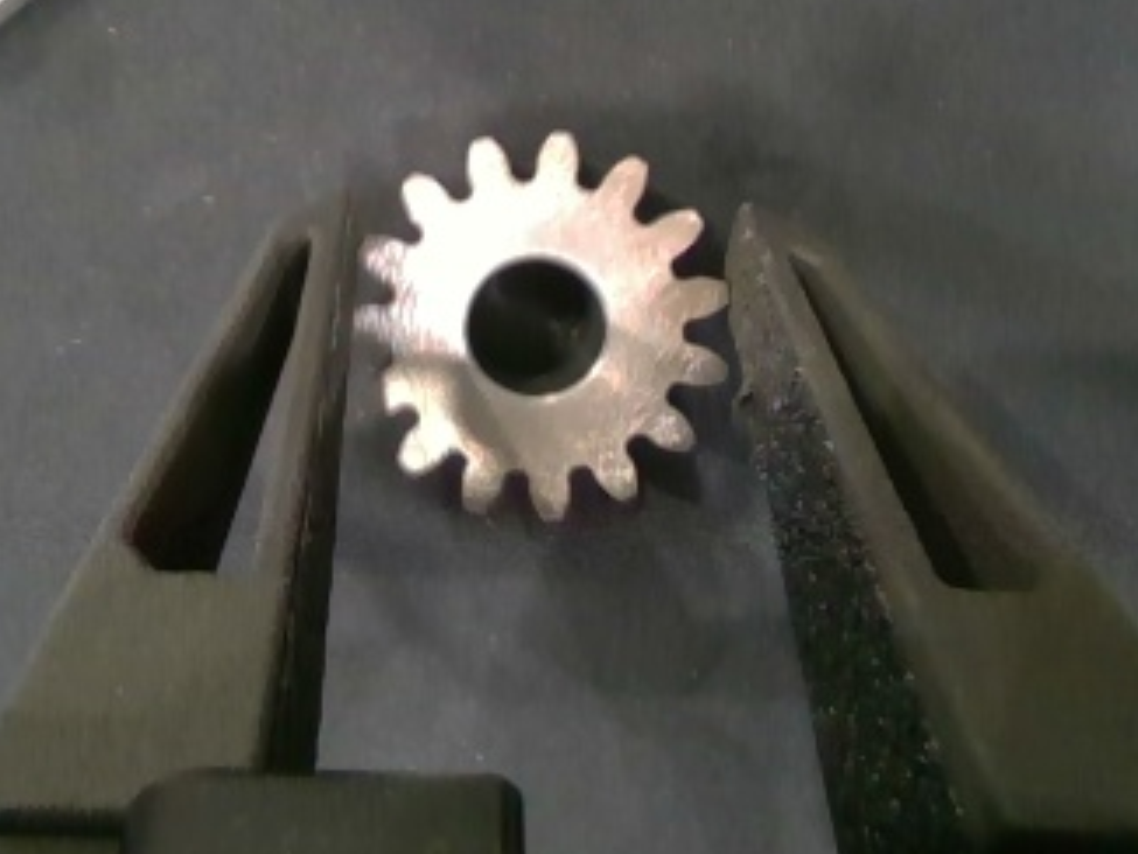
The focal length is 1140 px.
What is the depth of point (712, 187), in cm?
14.8
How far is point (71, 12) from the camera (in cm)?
14.9
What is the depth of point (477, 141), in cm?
14.7
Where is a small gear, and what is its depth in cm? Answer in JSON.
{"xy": [519, 400], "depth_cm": 13.9}
